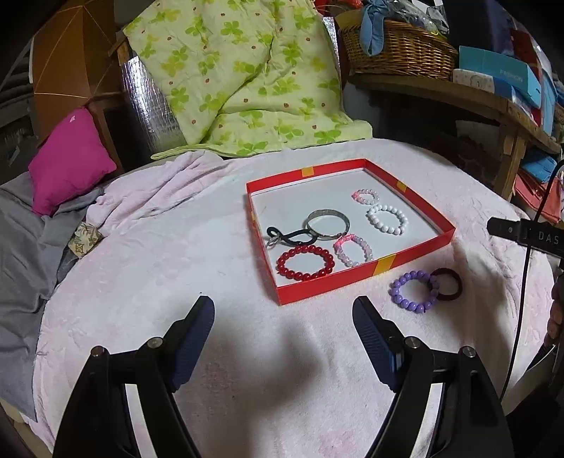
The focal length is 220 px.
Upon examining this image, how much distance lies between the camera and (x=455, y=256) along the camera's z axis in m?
0.231

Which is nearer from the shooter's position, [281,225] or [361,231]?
[361,231]

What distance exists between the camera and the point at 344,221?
31.3 centimetres

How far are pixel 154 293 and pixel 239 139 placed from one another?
2.096 ft

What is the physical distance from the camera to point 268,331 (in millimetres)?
211

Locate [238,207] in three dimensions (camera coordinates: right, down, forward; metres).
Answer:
(-0.083, -0.066, 0.404)

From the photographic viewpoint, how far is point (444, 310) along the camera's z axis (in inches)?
7.16

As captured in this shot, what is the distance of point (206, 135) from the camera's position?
0.815 metres

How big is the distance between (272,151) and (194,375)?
635 millimetres

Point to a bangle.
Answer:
(328, 222)

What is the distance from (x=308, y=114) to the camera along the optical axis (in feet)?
2.436

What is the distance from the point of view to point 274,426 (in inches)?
5.41

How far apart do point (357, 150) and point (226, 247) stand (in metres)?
0.487

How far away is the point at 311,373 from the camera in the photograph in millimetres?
171

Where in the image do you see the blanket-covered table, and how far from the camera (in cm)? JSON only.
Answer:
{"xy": [176, 268], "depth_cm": 30.2}

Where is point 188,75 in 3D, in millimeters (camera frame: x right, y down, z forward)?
(-388, -693, 636)

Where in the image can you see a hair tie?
(448,285)

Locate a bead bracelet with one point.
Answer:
[413,291]

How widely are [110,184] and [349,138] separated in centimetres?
84.2

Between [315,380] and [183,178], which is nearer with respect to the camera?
[315,380]

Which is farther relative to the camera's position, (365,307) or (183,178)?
(183,178)
